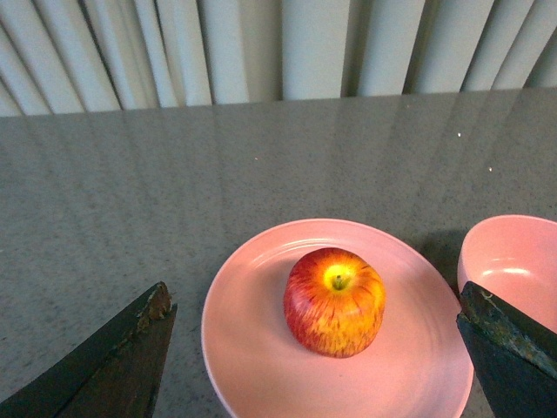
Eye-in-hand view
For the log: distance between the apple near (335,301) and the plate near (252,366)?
~0.08m

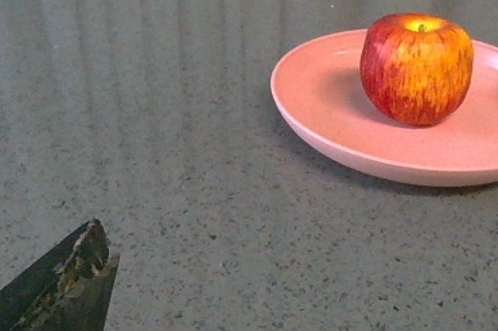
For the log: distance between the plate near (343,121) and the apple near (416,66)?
~0.06m

